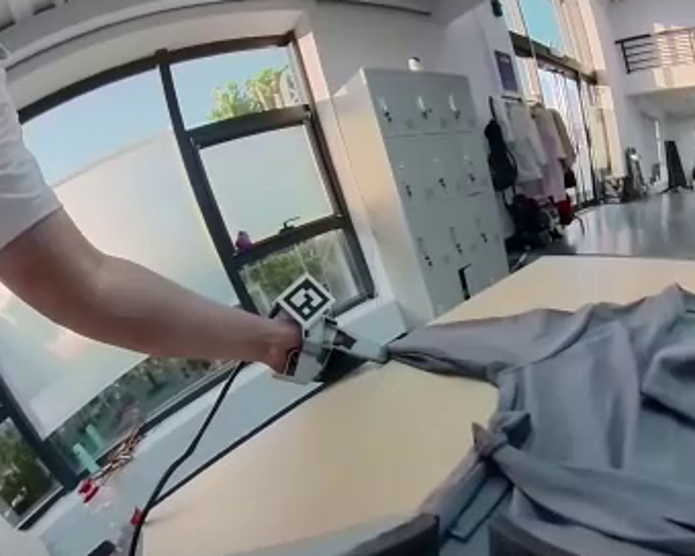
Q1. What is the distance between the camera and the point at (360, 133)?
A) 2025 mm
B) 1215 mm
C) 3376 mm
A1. A

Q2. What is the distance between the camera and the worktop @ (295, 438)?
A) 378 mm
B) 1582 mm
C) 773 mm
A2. A

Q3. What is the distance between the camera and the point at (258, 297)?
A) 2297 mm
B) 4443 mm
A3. A

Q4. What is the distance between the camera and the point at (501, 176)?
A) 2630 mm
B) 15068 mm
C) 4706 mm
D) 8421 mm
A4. A

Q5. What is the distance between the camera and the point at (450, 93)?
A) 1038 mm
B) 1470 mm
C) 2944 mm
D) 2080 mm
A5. D

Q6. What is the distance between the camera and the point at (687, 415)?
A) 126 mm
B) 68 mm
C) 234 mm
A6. A

